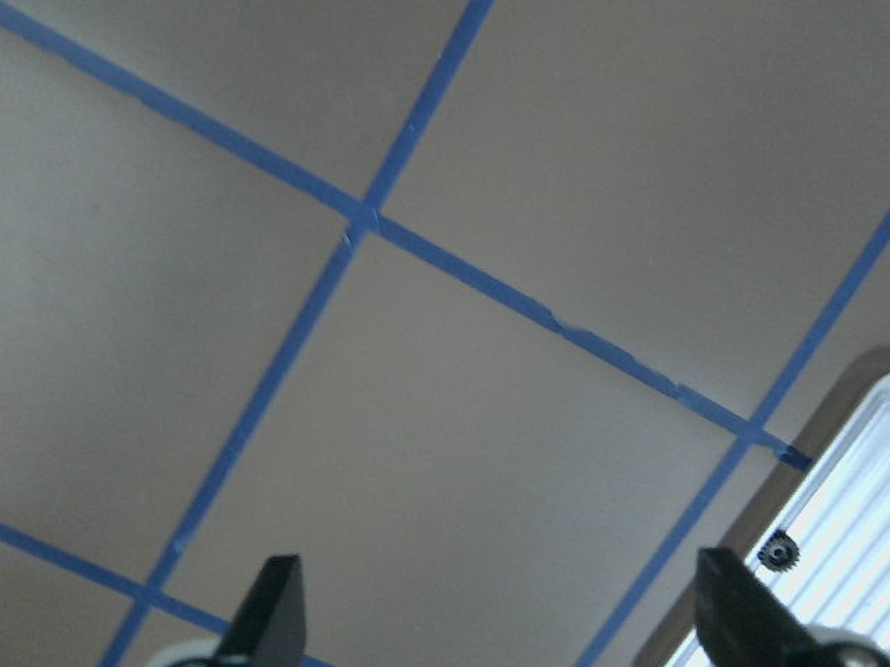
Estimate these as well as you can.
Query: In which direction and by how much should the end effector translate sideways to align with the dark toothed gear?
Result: 0.175 m to the right, roughly.
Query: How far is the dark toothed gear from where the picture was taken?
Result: Somewhere near 0.363 m.
